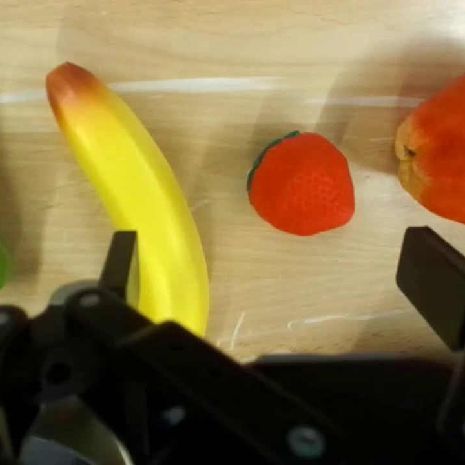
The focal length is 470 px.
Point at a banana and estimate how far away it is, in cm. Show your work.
Pixel: (119, 155)
Edge pixels: (107, 211), (176, 180)
Size in pixels = sqrt((176 - 107)^2 + (211 - 180)^2) = 76 px
Actual size: about 3.1 cm
Depth = focal length * actual size / size in pixels = 470 * 3.1 / 76 = 19.2 cm
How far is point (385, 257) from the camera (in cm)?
25.7
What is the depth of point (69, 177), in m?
0.229
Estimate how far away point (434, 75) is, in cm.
22.6
